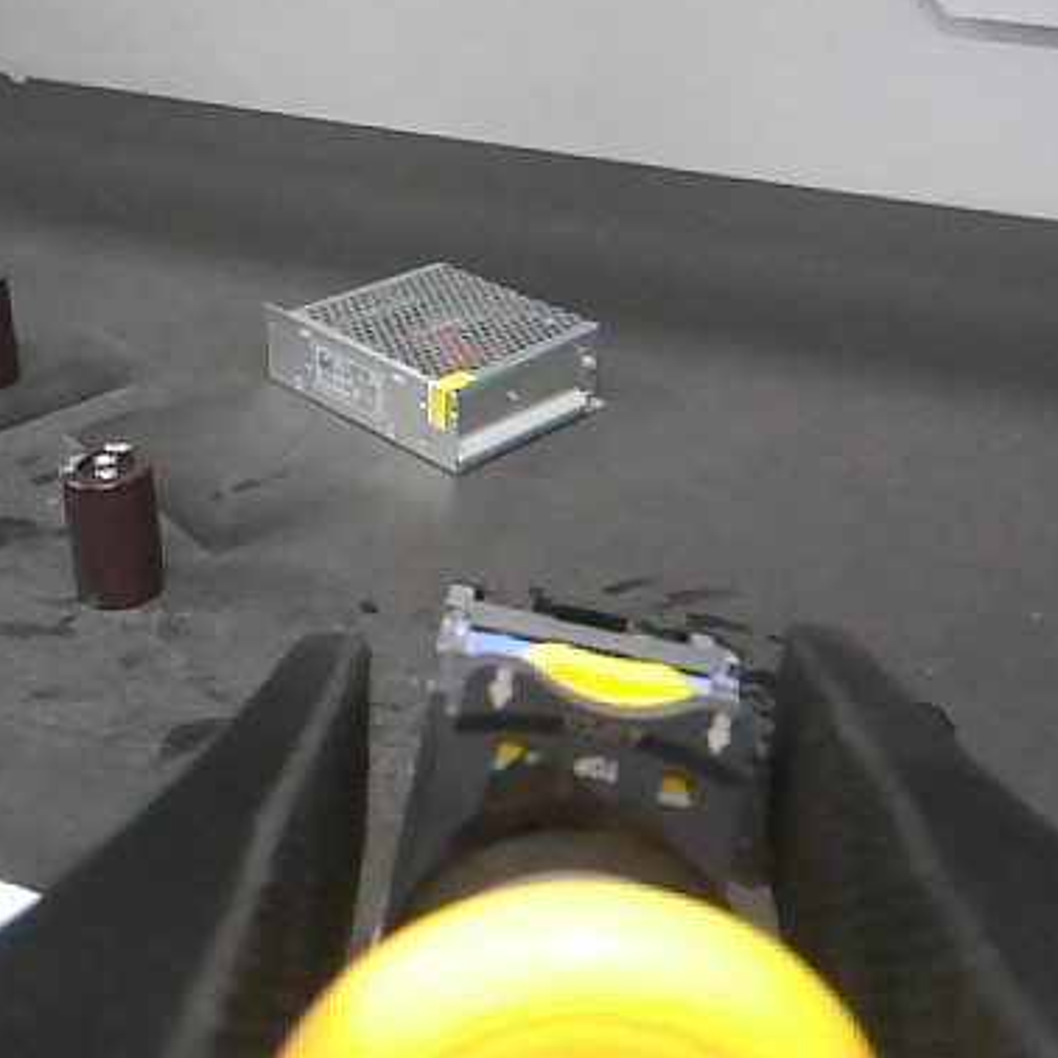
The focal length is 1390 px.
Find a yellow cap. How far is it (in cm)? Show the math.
Location: (569, 992)
Edge pixels: (328, 992), (829, 992)
Apparent size = 829 - 328 = 501 px
True size: about 2.5 cm
Distance = focal length * true size / apparent size = 1390 * 2.5 / 501 = 6.9 cm
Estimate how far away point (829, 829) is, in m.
0.096
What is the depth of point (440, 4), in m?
1.001
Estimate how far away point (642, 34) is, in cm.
96.3
